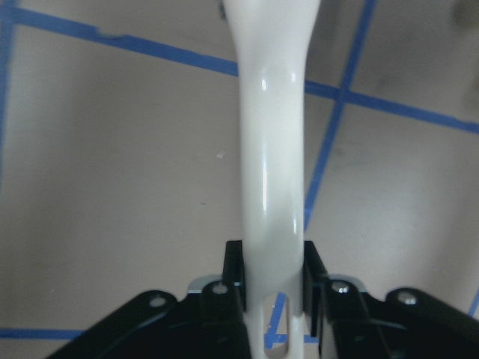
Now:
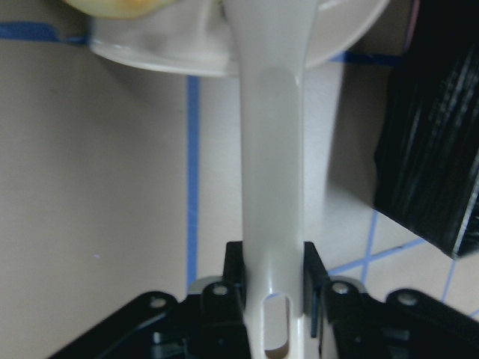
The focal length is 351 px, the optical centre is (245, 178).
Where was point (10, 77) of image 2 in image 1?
[451, 150]
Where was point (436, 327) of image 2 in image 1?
on the gripper
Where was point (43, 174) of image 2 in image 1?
[438, 210]
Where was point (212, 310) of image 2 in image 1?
on the gripper
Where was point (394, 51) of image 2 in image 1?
out of view
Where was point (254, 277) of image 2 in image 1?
moved
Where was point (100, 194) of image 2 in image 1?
[458, 231]
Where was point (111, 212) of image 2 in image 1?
[458, 245]
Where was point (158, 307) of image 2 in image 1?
on the gripper
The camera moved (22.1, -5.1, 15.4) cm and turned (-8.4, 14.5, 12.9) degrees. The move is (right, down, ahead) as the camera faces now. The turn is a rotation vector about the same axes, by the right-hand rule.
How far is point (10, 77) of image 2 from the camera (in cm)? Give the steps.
Same point in image 1: (451, 150)
Lens distortion: small
Without the rotation = (451, 150) rotated by (8.4, -14.5, -12.9) degrees = (334, 70)
Shift in x = 334 - 10 = 324 px
Pixels from centre = 334 - 245 = 89 px
Depth = (focal length * move right - pixels from centre * move ahead) / shift = (351 * 22.1 - 89 * 15.4) / 324 = (7757.1 - 1370.6) / 324 = 6386.5 / 324 = 19.7 cm
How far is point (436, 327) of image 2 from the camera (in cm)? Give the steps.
Same point in image 1: it moves with the camera, so can't triangulate
Depth: about 9.3 cm
